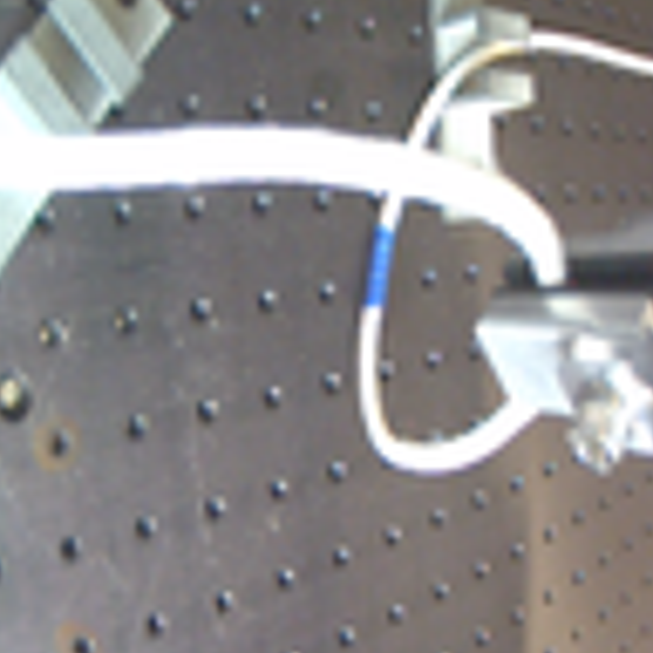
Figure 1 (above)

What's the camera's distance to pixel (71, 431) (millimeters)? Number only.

217

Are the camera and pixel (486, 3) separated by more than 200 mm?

yes

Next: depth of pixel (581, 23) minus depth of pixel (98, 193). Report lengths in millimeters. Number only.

140

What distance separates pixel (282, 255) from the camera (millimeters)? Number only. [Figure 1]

259

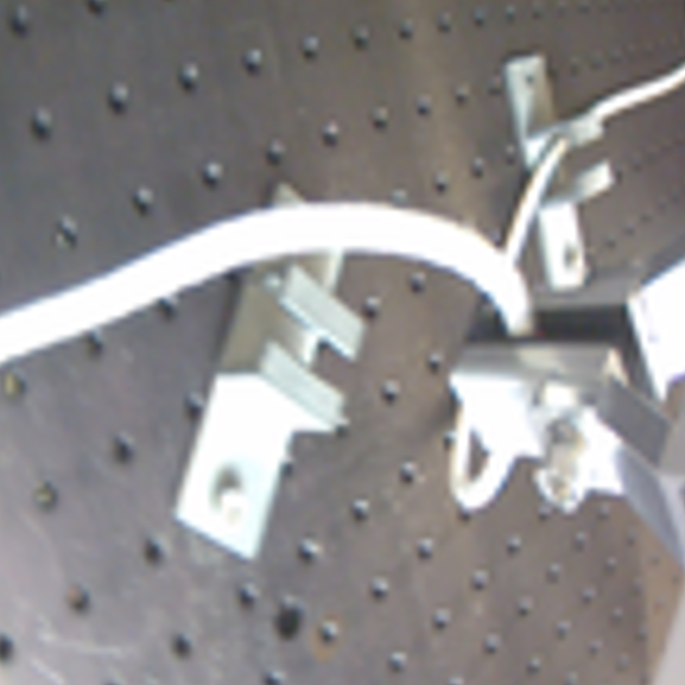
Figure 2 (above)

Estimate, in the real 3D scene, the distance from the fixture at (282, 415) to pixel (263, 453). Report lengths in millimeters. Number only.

15

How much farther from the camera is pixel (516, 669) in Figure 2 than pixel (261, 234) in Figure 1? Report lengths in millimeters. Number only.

42

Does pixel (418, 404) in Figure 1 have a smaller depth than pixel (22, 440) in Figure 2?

no

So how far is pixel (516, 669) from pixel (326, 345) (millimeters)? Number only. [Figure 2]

154

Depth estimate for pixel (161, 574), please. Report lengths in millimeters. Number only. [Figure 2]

200

